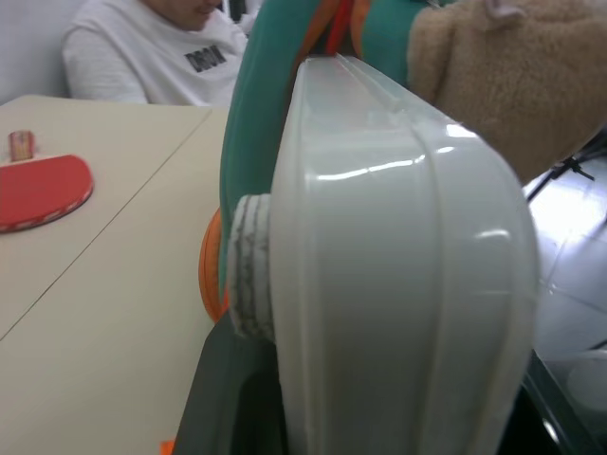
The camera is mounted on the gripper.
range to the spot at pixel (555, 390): 0.062 m
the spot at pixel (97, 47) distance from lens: 0.736 m
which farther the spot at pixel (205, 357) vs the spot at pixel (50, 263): the spot at pixel (50, 263)
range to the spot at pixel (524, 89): 0.125 m
